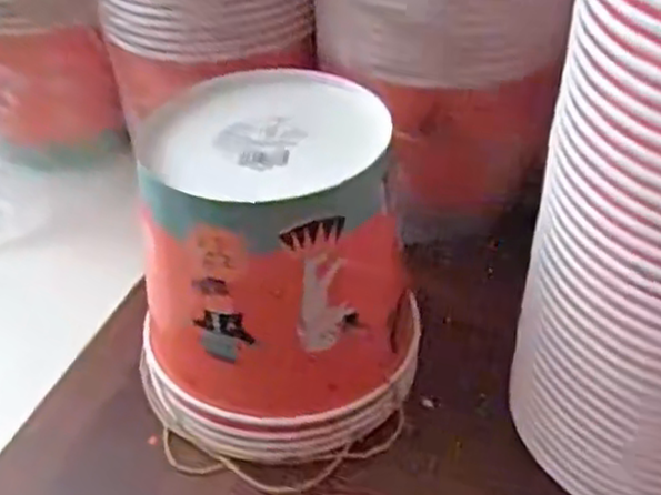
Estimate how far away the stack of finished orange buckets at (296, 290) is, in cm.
44.6
